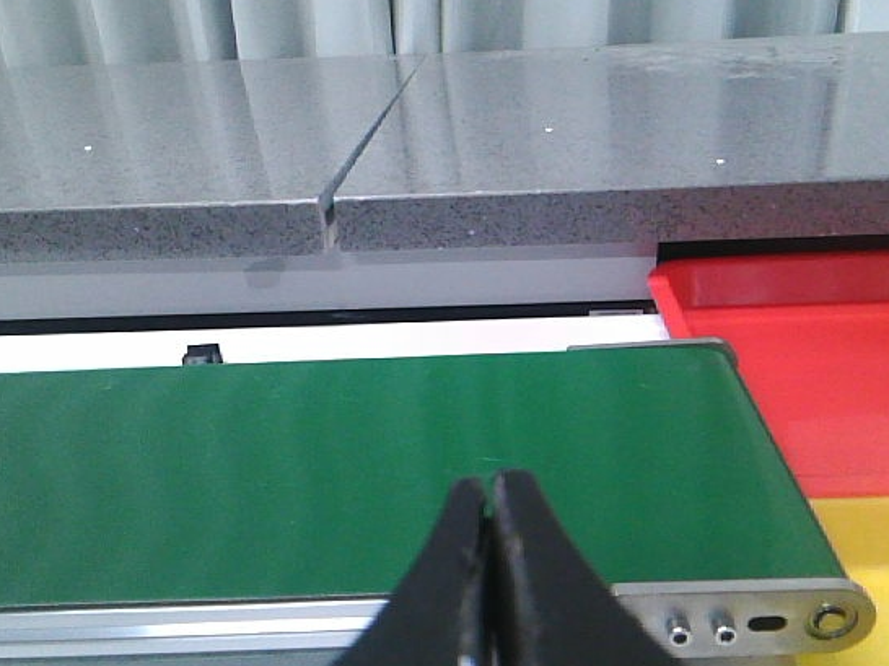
The Euclidean distance from the gripper fingertips to the red tray at (873,354) is 44.9 cm.
